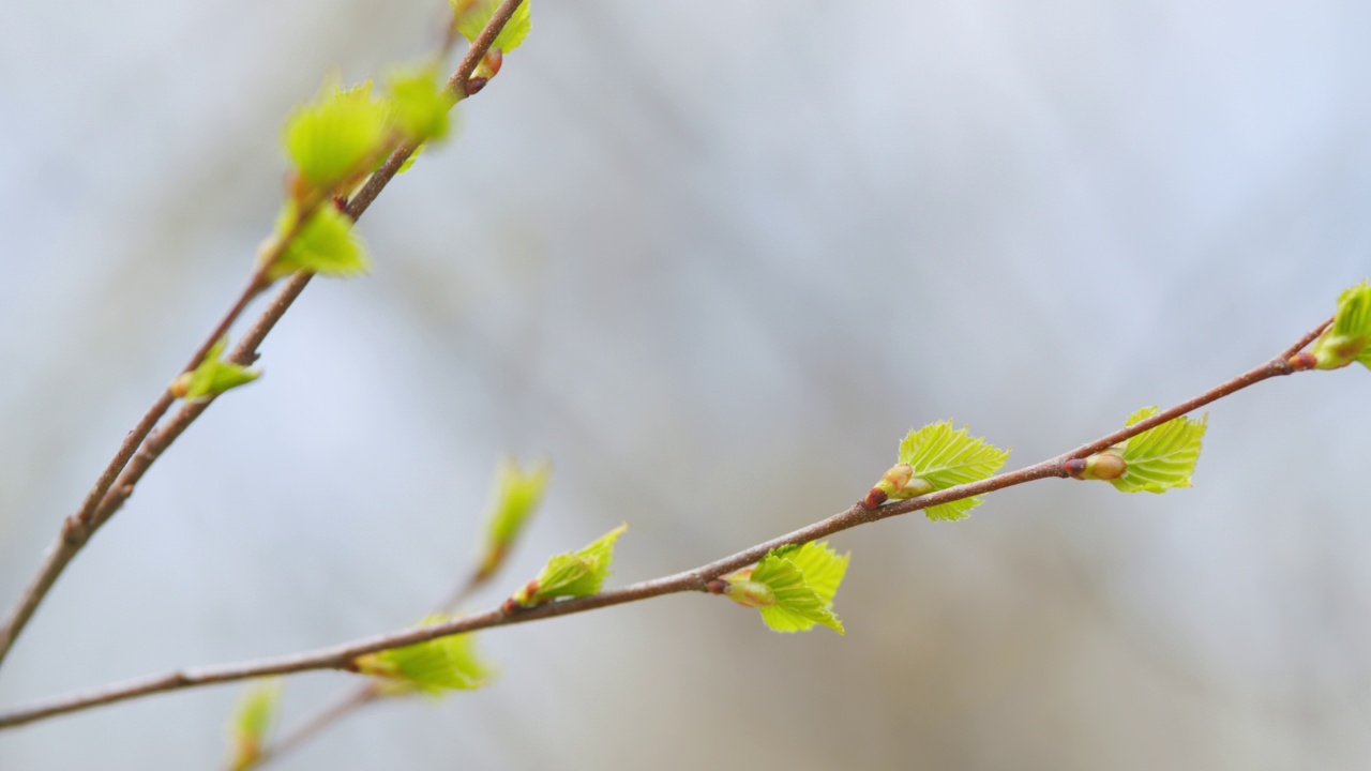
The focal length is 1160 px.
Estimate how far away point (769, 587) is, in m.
0.16
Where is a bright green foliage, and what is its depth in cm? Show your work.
Pixel: (430, 664)
Edges: (352, 667), (487, 663)
Apparent span = √((487 - 352)² + (667 - 663)²) = 135 px
Physical span ≈ 2.0 cm
Distance = focal length × physical span / apparent span = 1160 × 2.0 / 135 = 17.2 cm
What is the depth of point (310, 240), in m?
0.12
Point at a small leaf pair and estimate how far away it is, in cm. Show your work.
Pixel: (938, 468)
Edges: (862, 501), (1008, 450)
Apparent span = √((1008 - 862)² + (501 - 450)²) = 155 px
Physical span ≈ 2.1 cm
Distance = focal length × physical span / apparent span = 1160 × 2.1 / 155 = 15.7 cm
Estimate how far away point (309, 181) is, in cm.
12.1
